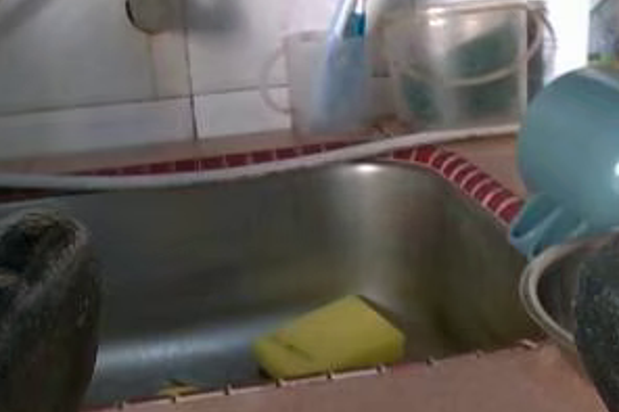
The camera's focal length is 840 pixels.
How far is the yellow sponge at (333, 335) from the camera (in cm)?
61.5
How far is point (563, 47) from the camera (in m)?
0.629
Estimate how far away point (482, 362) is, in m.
0.318
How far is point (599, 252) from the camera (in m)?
0.100
